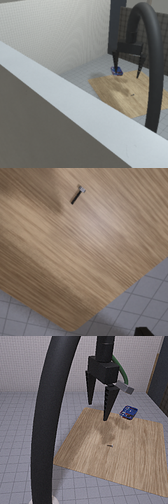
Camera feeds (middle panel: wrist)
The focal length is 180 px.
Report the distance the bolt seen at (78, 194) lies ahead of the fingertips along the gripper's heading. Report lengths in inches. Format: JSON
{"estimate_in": 6.1}

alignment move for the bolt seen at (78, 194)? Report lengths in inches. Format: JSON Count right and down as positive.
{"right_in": 1.3, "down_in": -2.5}

